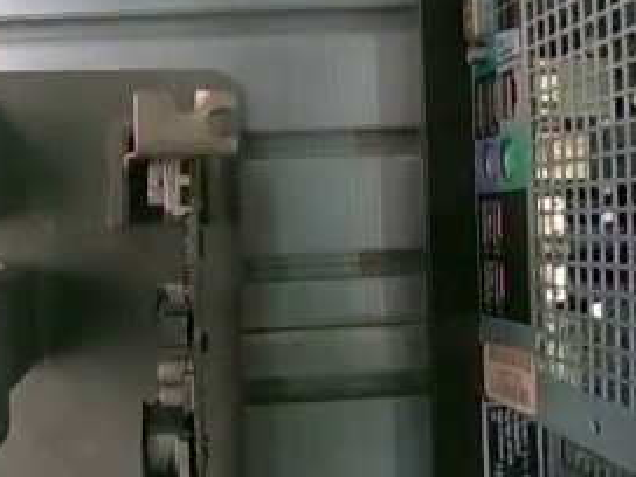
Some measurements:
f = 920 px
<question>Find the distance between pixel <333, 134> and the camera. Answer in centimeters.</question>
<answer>30.3 centimeters.</answer>
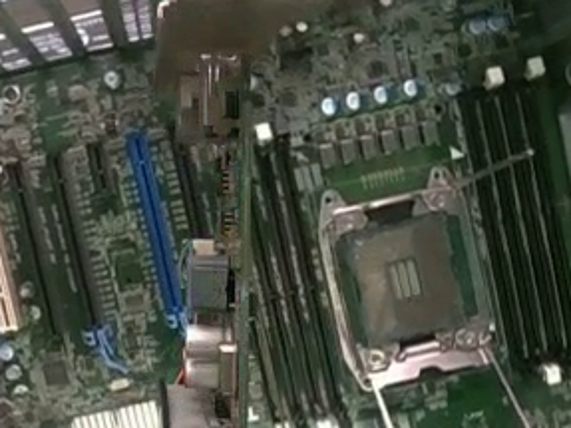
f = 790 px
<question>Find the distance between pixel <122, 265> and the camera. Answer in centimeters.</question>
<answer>38.6 centimeters.</answer>
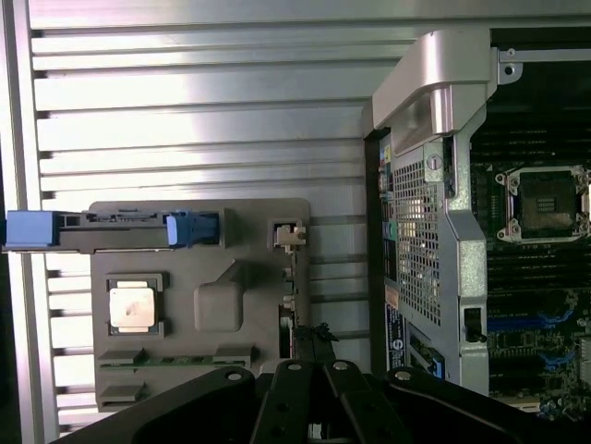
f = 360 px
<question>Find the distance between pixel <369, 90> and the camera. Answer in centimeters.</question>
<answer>36.8 centimeters.</answer>
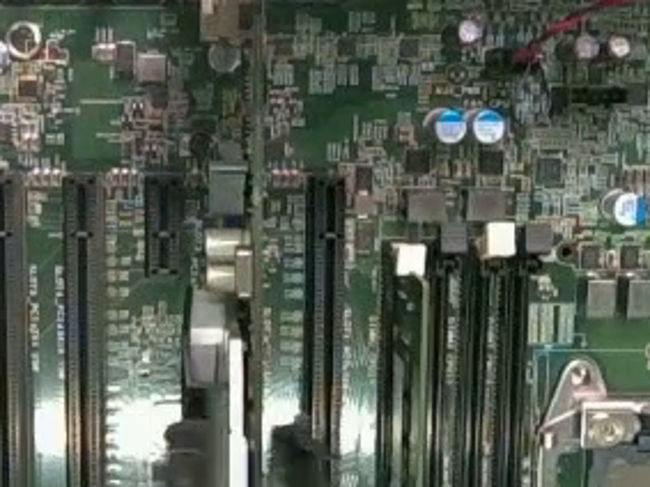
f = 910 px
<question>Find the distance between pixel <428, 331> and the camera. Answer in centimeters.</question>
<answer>23.7 centimeters.</answer>
